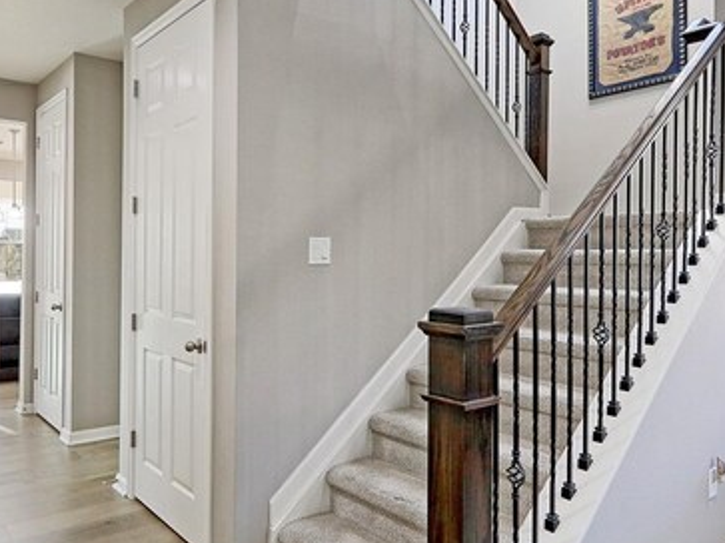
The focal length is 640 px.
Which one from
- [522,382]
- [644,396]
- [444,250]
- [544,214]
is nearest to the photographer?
[644,396]

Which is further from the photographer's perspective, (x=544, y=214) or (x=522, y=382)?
(x=544, y=214)

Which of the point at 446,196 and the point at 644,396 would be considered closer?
the point at 644,396

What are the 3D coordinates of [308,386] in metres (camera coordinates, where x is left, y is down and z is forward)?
(0.24, 0.49, 2.75)

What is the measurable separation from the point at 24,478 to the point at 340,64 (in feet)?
9.48

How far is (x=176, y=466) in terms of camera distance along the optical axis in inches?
115

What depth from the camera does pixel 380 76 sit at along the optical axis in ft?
9.84

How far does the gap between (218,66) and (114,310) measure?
247cm

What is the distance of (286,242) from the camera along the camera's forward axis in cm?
263

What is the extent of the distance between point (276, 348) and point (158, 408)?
88 centimetres

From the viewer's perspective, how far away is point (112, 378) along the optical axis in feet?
14.6

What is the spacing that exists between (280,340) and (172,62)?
4.70 ft

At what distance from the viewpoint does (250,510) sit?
8.40ft

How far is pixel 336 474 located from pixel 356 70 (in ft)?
5.87

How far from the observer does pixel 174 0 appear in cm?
293

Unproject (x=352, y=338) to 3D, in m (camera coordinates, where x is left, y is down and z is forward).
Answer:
(0.05, 0.30, 2.90)

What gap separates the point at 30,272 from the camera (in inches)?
193

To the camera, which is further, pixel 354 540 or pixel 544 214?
pixel 544 214

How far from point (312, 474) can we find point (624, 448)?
4.03 feet

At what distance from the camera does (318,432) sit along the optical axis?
9.17 feet

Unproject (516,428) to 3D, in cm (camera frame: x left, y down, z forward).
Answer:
(-43, 45, 189)

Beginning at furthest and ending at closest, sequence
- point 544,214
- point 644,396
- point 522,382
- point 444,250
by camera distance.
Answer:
1. point 544,214
2. point 444,250
3. point 522,382
4. point 644,396

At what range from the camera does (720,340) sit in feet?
9.07
